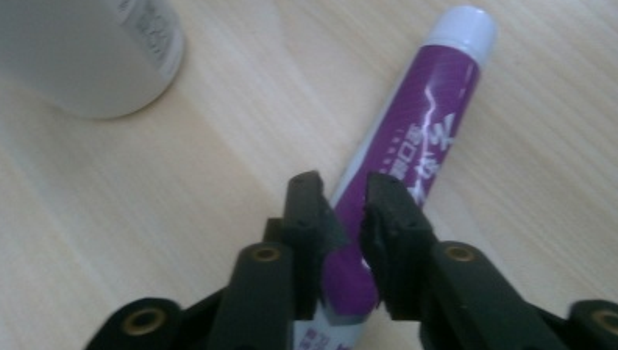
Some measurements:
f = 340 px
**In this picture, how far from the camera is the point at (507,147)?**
153 mm

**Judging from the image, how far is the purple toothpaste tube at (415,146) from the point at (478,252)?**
63 mm

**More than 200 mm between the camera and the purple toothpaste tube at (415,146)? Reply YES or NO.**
NO

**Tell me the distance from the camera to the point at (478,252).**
70 mm

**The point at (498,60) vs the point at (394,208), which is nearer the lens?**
the point at (394,208)

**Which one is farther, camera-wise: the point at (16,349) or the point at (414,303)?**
the point at (16,349)

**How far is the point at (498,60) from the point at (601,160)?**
64 mm

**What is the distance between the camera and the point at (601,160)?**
151 mm

